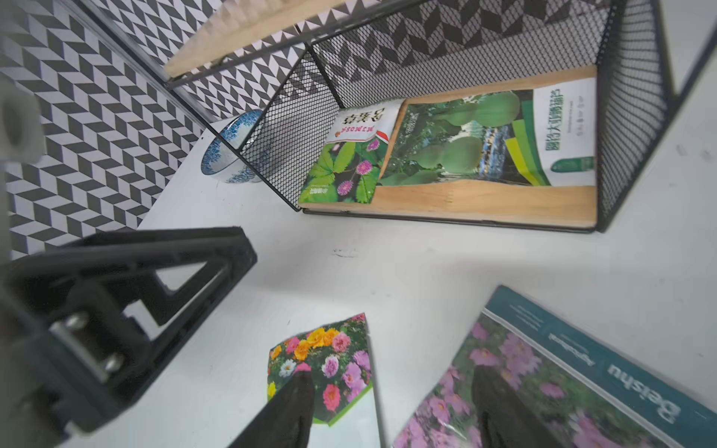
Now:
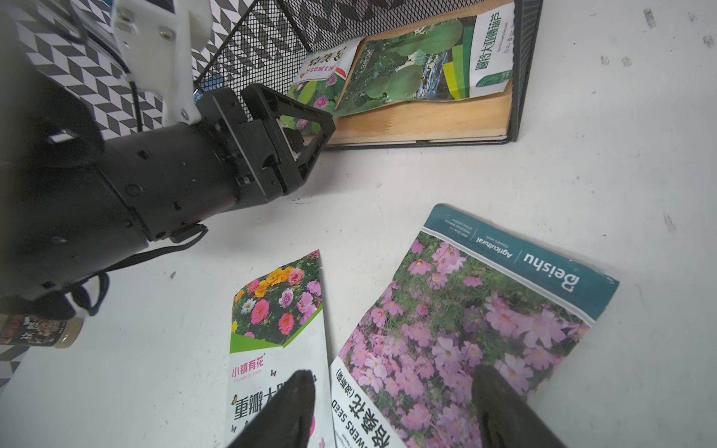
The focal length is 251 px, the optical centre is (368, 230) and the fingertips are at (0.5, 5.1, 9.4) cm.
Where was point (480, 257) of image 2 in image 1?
[557, 360]
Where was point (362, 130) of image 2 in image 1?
[418, 202]
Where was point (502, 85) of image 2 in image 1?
[587, 174]
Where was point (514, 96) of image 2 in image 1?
[605, 185]
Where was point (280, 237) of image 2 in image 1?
[321, 291]
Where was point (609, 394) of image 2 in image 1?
out of view
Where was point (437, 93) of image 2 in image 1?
[504, 171]
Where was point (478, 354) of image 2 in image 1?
out of view
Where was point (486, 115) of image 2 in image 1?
[568, 203]
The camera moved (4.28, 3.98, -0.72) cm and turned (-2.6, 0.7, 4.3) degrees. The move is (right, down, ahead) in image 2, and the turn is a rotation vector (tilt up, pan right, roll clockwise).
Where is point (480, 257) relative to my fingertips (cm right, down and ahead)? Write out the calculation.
In image 1: (557, 360)
Lens distortion: small
With the camera's turn undone = (557, 360) rotated by (2.6, -0.7, -4.3) degrees = (557, 331)
Shift in x = 557 - 480 = 77 px
Pixels from centre = 557 - 368 = 189 px
Depth = (focal length * move right - pixels from centre * move ahead) / shift = (251 * 4.28 - 189 * (-0.72)) / 77 = (1074.28 - (-136.08)) / 77 = 1210.36 / 77 = 15.7 cm
Right of the camera = (x - centre x) * depth / focal length = (480 - 368) * 15.7 / 251 = 7.0 cm
Down from the camera = (y - centre y) * depth / focal length = (257 - 230) * 15.7 / 251 = 1.7 cm
From the fingertips = (right, down, depth) - fingertips = (7.0, 1.7, 15.7) - (0.5, 5.1, 9.4) = (6.5, -3.4, 6.3) cm
If I closed now, would that point be between the fingertips? no
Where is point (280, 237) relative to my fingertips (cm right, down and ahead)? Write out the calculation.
In image 1: (321, 291)
Lens distortion: small, but non-square pixels can throw off triangulation
Estimated depth ≈ 24.1 cm
Right of the camera = (x - centre x) * depth / focal length = (280 - 368) * 24.1 / 251 = -8.4 cm
Down from the camera = (y - centre y) * depth / focal length = (237 - 230) * 24.1 / 251 = 0.7 cm
From the fingertips = (right, down, depth) - fingertips = (-8.4, 0.7, 24.1) - (0.5, 5.1, 9.4) = (-8.9, -4.4, 14.7) cm
If I closed now, would that point be between the fingertips? no
